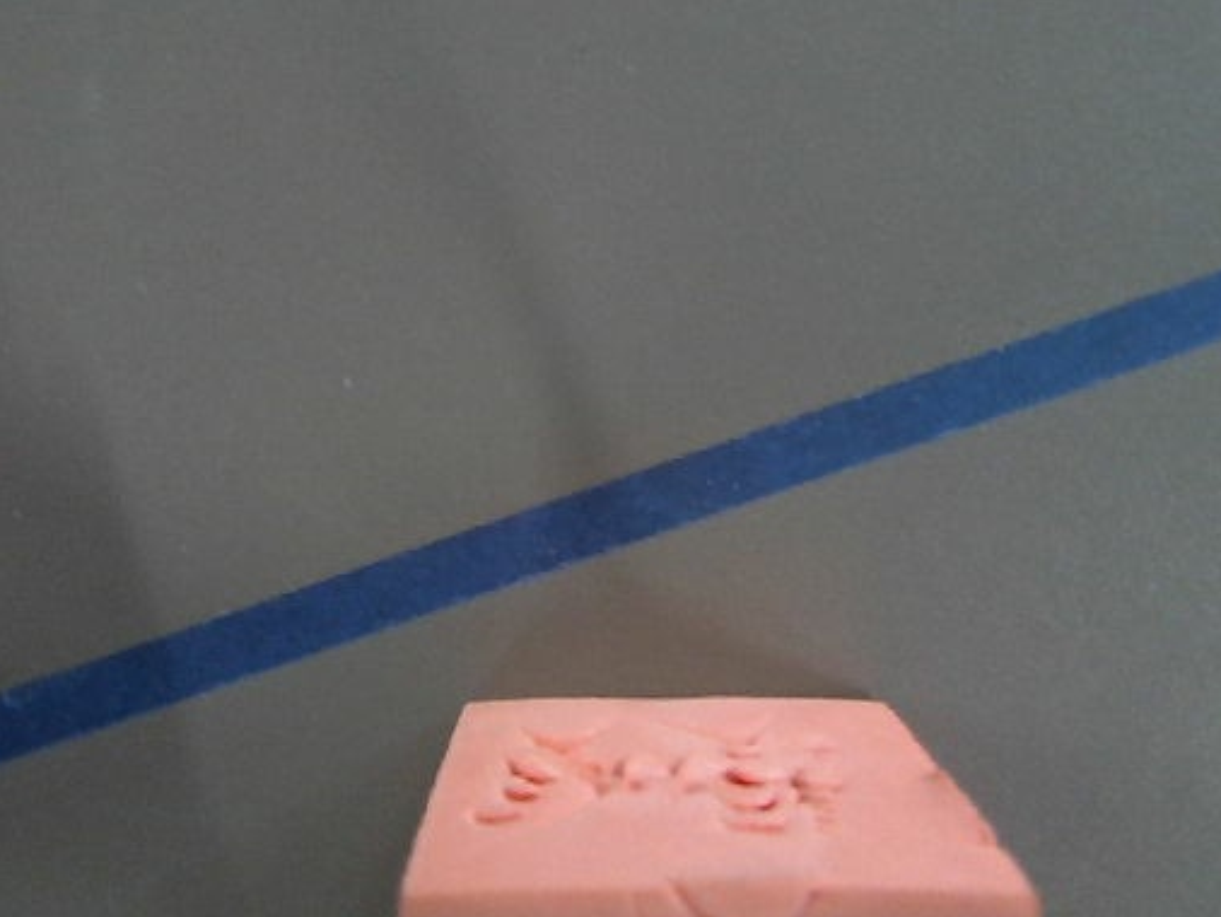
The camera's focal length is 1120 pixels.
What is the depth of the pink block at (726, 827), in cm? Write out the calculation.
True size ≈ 6.2 cm
Endpoints: (421, 827), (988, 827)
Apparent size = 988 - 421 = 567 px
Depth = focal length · true size / apparent size = 1120 · 6.2 / 567 = 12.2 cm
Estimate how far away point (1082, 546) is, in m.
0.167
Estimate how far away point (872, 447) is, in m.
0.165
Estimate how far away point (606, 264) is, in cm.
16.3
